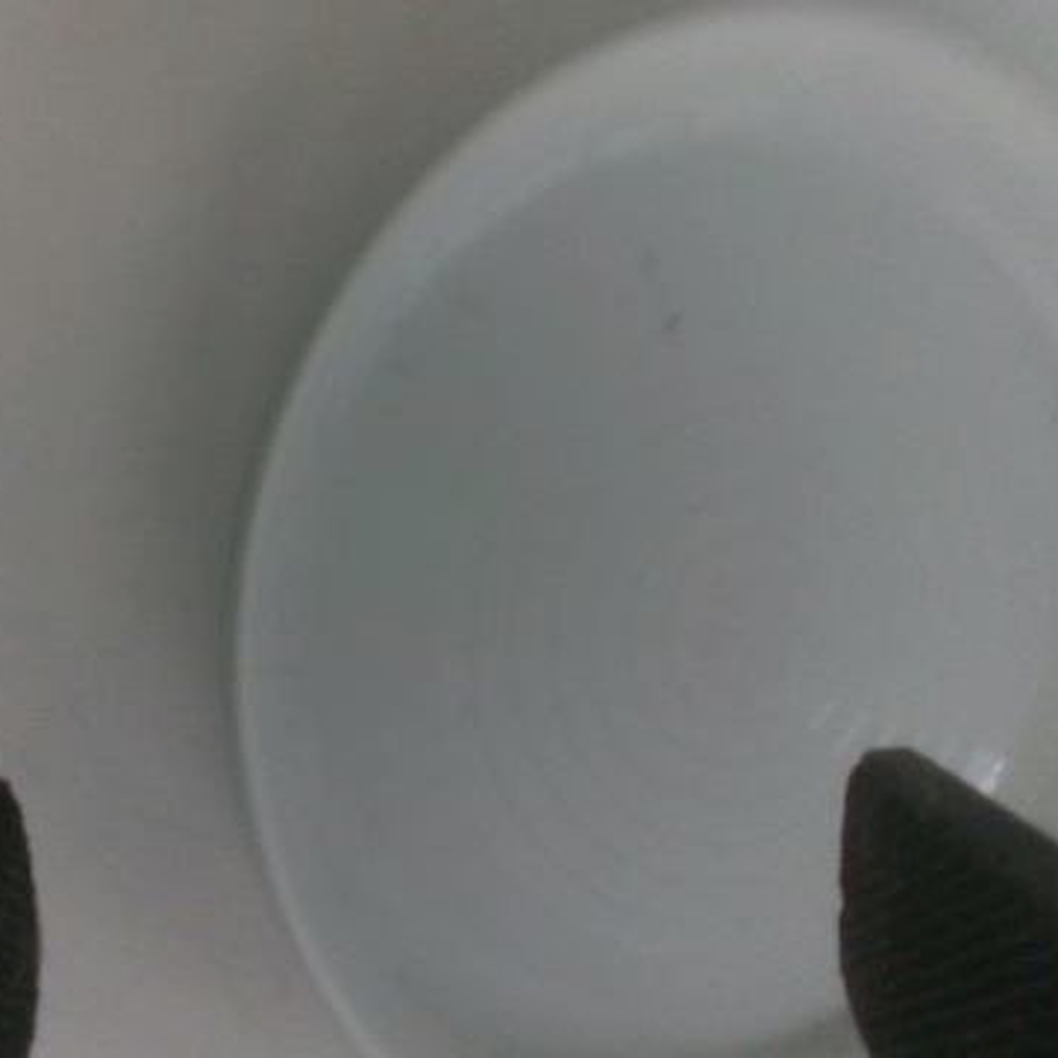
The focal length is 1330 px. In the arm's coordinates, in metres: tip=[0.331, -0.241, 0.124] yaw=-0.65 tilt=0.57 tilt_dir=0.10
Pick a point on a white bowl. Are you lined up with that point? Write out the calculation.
White bowl: at (745, 483)
Going straight down, the gripper lands at: (198, 756)
Offset right in the image ≈ 0.097 m
Offset up in the image ≈ 0.037 m
Image right, in the arm's axes = (cos(yaw), sin(yaw)) = (cos(-0.65), sin(-0.65)) = (0.796, -0.605)
Image up, in the arm's axes = (-sin(yaw), cos(yaw)) = (0.605, 0.796)
Move = offset right × image right + offset up × image up = 0.097 × (0.796, -0.605) + 0.037 × (0.605, 0.796) = (0.100, -0.029) m
Goal = tip + move = (0.331, -0.241) + (0.100, -0.029) = (0.431, -0.270) m
Distance to move = √(0.100² + (-0.029)²) = 0.104 m
Lined up (within 0.02 m)? 0.104 ≥ 0.02, so no
